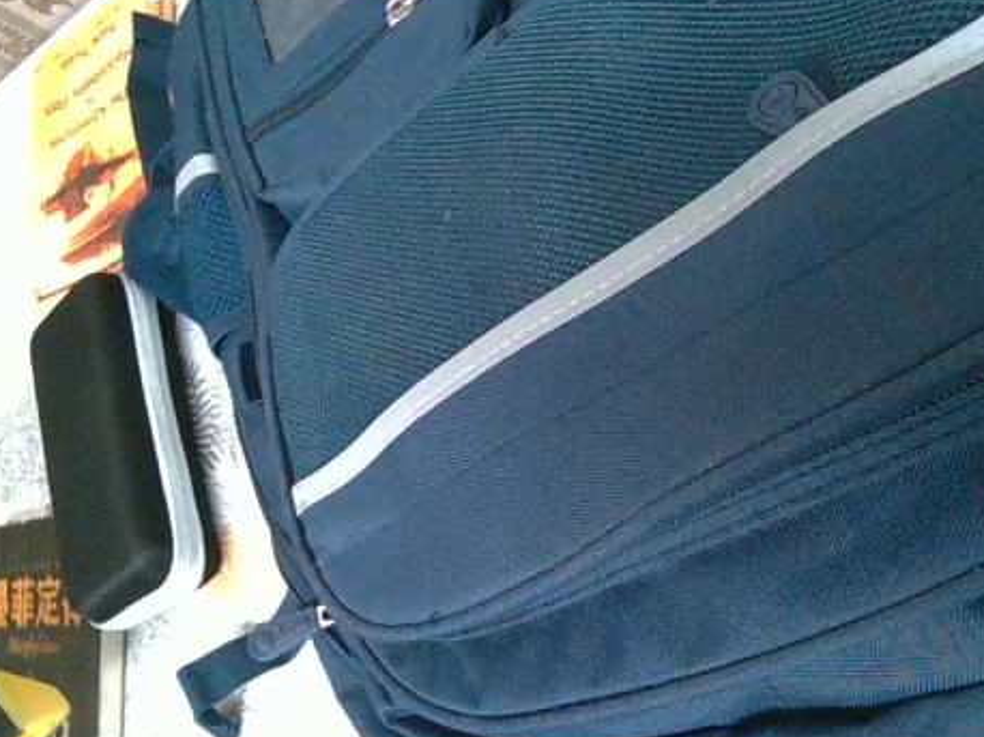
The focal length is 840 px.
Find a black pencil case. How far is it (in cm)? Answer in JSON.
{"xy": [127, 490], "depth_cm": 36.7}
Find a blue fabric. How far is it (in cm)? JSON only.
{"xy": [834, 501], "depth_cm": 15.3}
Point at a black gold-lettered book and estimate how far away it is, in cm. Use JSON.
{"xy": [33, 634], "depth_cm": 46.7}
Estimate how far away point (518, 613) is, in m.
0.200
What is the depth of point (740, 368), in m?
0.166
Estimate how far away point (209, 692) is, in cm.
35.2
